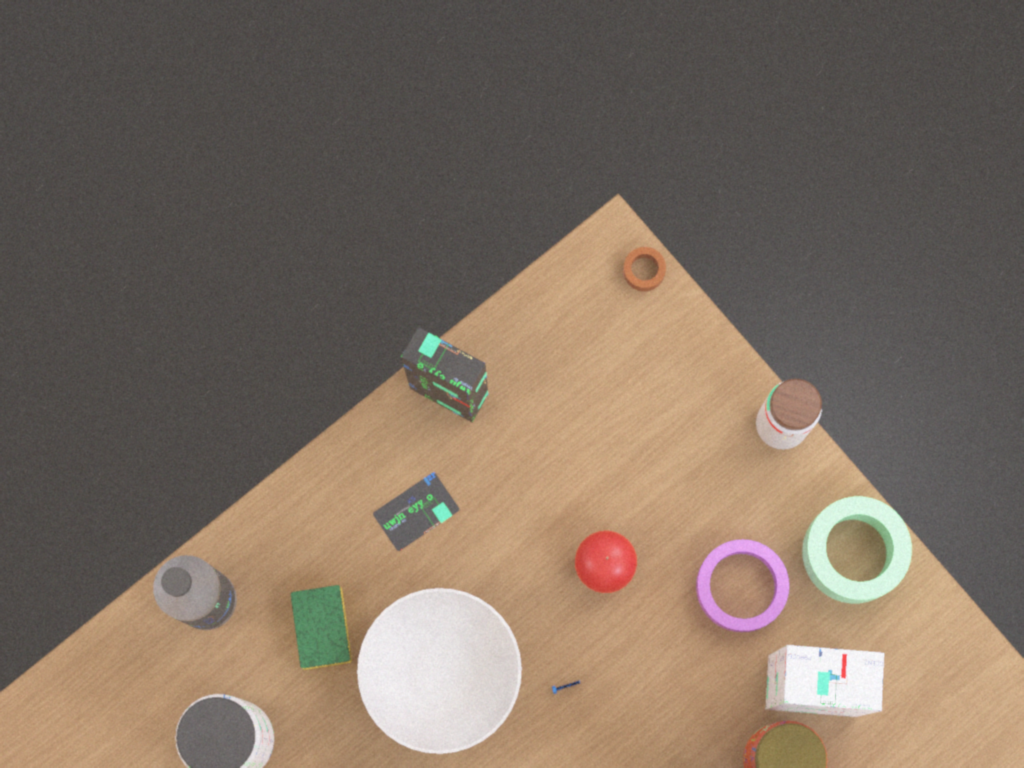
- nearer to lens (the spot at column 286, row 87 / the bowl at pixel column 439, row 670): The bowl at pixel column 439, row 670
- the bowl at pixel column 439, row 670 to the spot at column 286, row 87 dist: 142cm
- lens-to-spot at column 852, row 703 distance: 217cm
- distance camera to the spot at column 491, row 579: 237cm
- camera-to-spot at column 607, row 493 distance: 239cm
